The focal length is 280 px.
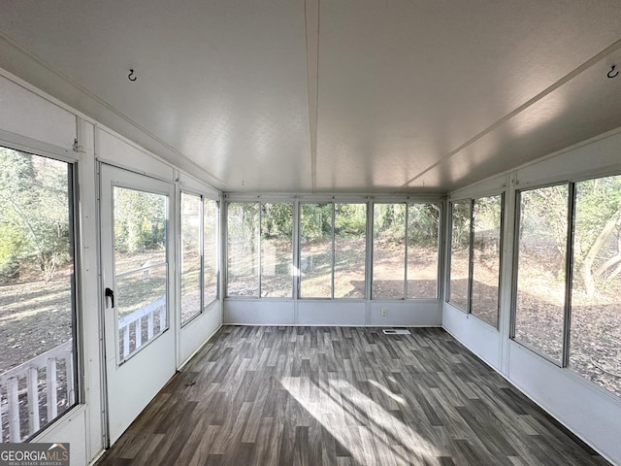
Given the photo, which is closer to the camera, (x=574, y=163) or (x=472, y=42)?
(x=472, y=42)

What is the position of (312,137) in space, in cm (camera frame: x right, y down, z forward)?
(2, -70, 204)

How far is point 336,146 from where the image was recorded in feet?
7.42

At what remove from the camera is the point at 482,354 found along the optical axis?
3875 mm

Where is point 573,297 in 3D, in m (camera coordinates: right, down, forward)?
(2.39, 0.58, 2.54)

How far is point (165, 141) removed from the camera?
2.26m

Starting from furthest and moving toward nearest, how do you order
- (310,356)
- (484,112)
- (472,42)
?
(310,356)
(484,112)
(472,42)

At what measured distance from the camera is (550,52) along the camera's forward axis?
1.03 m

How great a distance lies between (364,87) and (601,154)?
2.27 meters

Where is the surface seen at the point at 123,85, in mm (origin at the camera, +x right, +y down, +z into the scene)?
(-880, -692, 1319)

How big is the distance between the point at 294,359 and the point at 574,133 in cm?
374

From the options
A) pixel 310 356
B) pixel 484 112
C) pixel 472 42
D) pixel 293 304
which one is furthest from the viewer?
pixel 293 304

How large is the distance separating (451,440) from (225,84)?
3.08 m

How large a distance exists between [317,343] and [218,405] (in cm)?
192

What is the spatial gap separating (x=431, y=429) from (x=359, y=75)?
2875 millimetres

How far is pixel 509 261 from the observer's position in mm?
3393

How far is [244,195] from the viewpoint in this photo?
525 centimetres

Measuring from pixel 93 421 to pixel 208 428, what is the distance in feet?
2.88

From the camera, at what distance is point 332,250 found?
5.34 metres

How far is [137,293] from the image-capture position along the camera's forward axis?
264 centimetres

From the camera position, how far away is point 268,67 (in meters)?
1.14

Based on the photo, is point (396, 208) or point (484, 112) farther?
point (396, 208)

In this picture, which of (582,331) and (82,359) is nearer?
(82,359)
